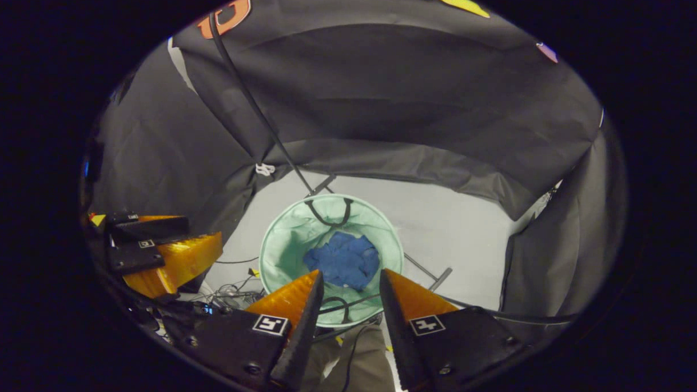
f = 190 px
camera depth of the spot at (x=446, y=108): 56.4 centimeters
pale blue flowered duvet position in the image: Not in view
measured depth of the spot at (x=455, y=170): 83.3 centimeters
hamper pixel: (x=282, y=242)
